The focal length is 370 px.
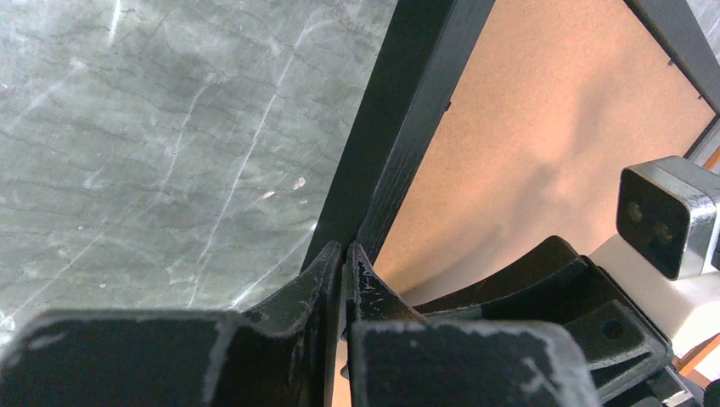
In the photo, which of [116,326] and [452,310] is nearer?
[116,326]

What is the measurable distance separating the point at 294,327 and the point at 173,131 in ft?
0.252

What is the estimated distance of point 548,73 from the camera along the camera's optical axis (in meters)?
0.187

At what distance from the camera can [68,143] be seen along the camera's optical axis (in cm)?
9.7

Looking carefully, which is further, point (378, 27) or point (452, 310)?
point (452, 310)

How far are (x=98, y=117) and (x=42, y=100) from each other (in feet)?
0.038

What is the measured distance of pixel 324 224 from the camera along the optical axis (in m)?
0.161

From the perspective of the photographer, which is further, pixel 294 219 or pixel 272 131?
pixel 294 219

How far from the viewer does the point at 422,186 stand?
0.171m

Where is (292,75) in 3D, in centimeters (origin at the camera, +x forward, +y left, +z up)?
(12.1, 2.2, 4.3)

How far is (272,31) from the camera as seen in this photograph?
11.0 centimetres

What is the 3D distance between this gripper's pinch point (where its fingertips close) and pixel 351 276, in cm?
4.5

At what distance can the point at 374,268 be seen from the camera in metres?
0.180

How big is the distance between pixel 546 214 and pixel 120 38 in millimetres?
275

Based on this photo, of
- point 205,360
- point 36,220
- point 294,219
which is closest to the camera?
point 205,360

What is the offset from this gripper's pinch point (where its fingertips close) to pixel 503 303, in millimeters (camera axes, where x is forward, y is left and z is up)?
(26, -76, -30)

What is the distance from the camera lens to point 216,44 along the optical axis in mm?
104

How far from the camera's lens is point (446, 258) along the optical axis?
0.220 metres

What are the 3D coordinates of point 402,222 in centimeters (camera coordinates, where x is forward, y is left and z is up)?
(17.6, -2.1, -0.8)

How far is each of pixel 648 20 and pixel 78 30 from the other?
269 mm

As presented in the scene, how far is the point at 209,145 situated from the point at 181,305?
0.072 metres

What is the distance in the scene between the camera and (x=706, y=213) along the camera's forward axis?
0.455 feet

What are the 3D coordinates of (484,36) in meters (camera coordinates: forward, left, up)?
(0.148, -0.051, 0.069)

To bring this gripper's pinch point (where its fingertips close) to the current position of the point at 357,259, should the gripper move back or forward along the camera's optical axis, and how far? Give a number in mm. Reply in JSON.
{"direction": "back", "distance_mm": 30}

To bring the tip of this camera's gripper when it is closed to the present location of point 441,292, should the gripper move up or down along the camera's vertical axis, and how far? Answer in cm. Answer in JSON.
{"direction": "down", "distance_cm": 4.0}

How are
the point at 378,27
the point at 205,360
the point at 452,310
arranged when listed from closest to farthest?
the point at 205,360, the point at 378,27, the point at 452,310

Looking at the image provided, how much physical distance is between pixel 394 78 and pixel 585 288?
13.2 centimetres
